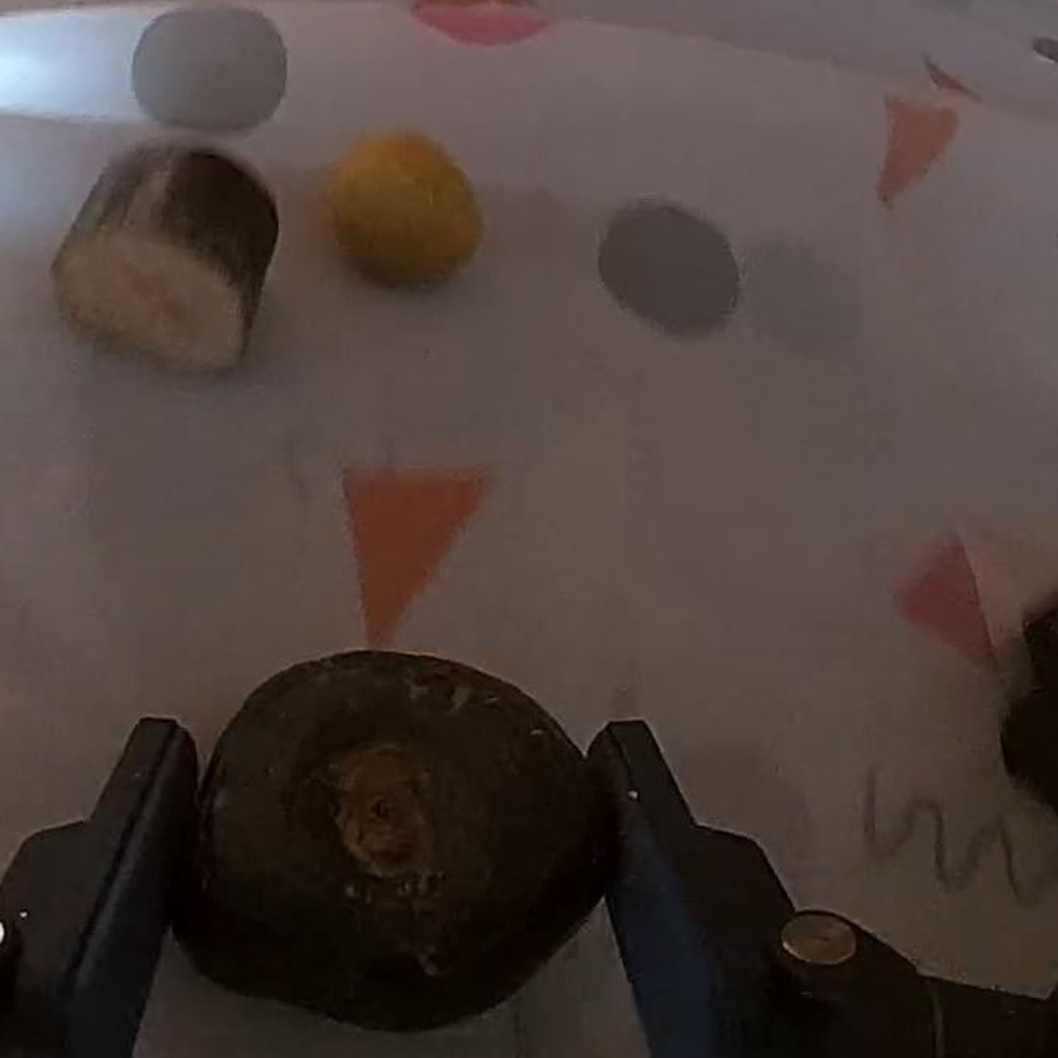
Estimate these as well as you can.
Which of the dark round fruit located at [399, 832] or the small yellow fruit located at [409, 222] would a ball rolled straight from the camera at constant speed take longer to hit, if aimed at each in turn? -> the small yellow fruit
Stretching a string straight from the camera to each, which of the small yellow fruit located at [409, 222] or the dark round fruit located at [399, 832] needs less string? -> the dark round fruit
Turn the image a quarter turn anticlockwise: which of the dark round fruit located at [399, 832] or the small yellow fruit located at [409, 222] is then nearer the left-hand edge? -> the small yellow fruit
